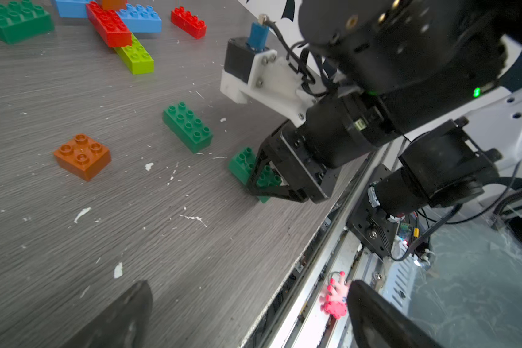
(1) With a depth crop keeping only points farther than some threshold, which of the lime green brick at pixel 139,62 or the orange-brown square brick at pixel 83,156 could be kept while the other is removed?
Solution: The lime green brick
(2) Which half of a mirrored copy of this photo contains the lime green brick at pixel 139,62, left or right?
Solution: Right
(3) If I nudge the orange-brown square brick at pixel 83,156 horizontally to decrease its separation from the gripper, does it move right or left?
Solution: Right
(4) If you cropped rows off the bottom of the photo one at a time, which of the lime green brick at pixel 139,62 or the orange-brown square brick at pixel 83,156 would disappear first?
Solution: The orange-brown square brick
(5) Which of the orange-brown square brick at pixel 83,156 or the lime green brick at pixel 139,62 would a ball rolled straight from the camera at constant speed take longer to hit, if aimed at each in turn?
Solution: The lime green brick
